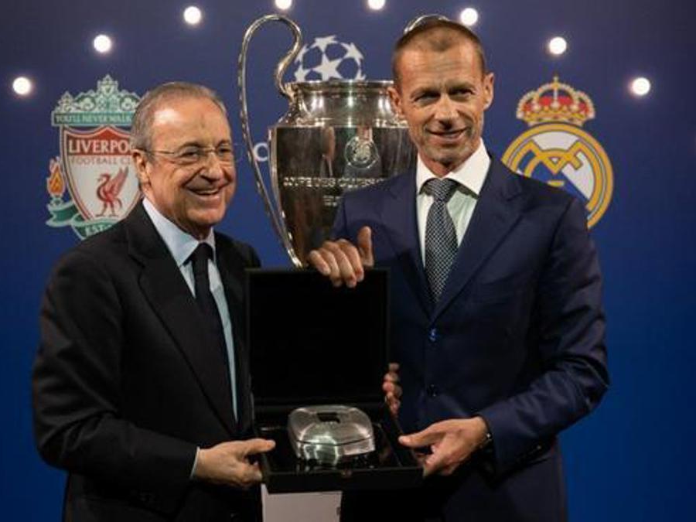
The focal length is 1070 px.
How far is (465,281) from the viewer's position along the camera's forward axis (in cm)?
168

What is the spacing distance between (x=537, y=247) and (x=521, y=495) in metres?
0.40

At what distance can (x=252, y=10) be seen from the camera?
2922 millimetres

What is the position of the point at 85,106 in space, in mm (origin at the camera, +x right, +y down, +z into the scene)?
(-711, -419, 2876)

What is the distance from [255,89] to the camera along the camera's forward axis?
2950 millimetres

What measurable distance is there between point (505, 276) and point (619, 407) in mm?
1511

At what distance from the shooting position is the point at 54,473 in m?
3.00

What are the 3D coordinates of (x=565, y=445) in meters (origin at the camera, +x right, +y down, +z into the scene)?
(0.62, 0.52, 3.05)

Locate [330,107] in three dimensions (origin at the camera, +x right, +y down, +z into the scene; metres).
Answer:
(-0.04, -0.33, 2.27)

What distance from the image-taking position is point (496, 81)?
296 cm

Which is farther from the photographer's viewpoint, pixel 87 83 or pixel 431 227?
pixel 87 83

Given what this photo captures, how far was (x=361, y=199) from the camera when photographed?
6.12ft

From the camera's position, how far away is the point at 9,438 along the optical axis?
2.98 meters

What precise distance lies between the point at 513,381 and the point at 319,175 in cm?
72

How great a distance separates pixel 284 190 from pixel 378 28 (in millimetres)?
832

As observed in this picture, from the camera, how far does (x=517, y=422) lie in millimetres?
1643

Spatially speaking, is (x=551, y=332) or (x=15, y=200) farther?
(x=15, y=200)

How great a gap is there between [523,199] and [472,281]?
0.57ft

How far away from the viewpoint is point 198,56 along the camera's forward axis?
9.55 ft

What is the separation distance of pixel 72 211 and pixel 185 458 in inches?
56.1

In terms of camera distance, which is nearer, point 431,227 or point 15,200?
point 431,227
